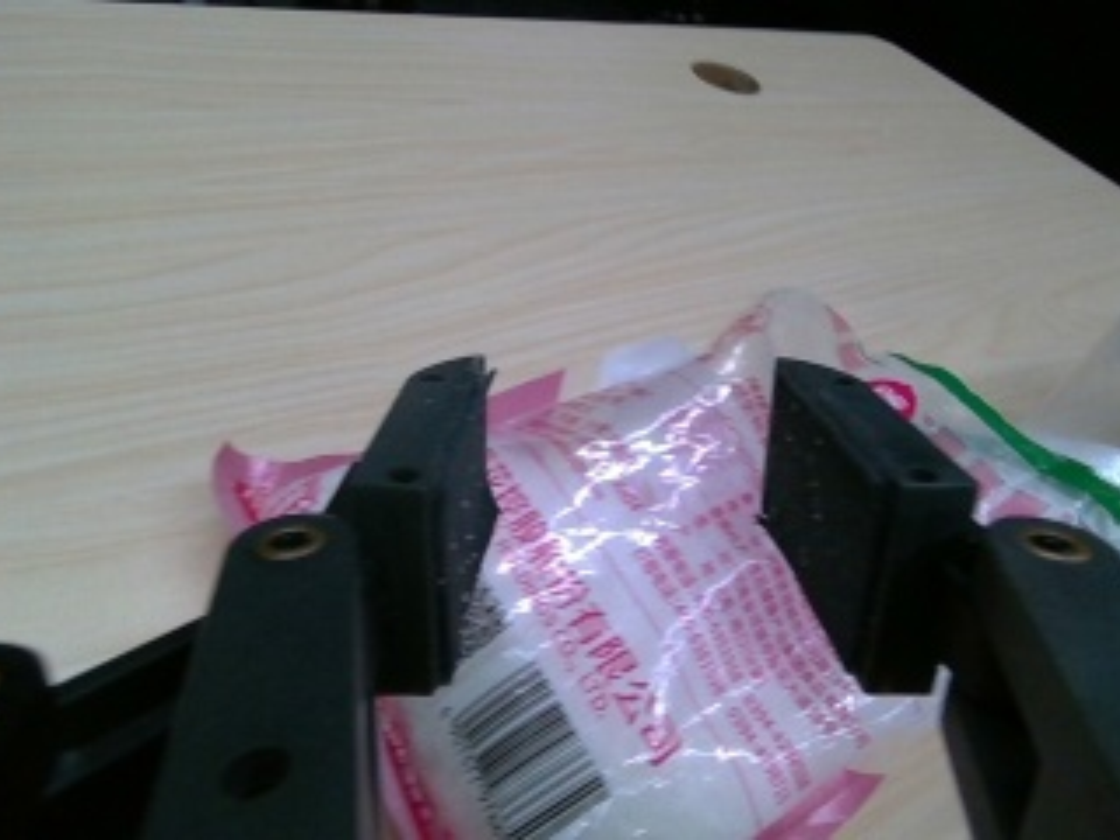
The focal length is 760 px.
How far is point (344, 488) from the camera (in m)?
0.077
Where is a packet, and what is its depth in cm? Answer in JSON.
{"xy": [649, 712], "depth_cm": 14.7}
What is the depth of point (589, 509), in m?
0.170
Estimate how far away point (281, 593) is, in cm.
6.6
